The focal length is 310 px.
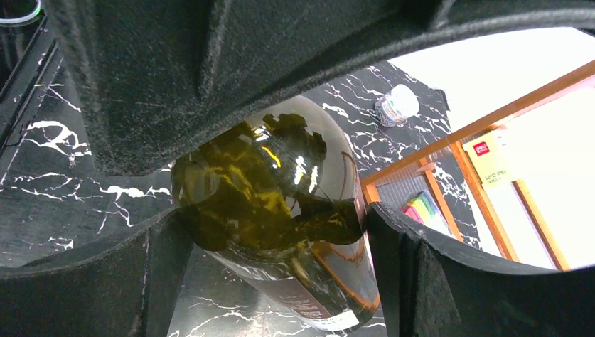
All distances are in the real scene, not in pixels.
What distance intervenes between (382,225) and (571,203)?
589 millimetres

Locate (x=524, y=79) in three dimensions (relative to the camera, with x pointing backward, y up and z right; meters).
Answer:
(-0.637, 0.186, 0.475)

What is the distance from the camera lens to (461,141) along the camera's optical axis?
1.072 feet

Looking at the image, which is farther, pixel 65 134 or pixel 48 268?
pixel 65 134

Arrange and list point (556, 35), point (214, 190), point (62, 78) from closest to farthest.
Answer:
point (214, 190), point (62, 78), point (556, 35)

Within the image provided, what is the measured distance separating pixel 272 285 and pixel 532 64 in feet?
2.484

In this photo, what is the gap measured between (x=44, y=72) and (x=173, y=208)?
263 millimetres

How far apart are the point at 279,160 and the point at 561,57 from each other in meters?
0.744

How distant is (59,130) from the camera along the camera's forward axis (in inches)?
10.55

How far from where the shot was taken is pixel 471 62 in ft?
2.347

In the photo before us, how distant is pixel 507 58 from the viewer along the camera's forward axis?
2.234 feet

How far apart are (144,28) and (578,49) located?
785 mm

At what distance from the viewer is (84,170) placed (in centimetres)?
26.7

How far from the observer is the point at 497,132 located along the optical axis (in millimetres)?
321

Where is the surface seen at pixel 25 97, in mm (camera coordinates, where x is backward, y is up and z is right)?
(-265, 61, -235)

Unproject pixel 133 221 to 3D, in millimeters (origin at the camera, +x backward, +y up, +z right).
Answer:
(-272, -47, -146)

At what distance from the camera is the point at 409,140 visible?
1.942 ft

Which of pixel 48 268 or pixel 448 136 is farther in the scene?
pixel 448 136

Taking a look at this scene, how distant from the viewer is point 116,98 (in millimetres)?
62

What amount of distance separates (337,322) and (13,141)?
0.286 m

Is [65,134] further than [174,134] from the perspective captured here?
Yes

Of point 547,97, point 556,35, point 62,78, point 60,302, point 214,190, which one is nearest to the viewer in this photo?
point 60,302

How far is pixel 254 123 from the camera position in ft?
0.329
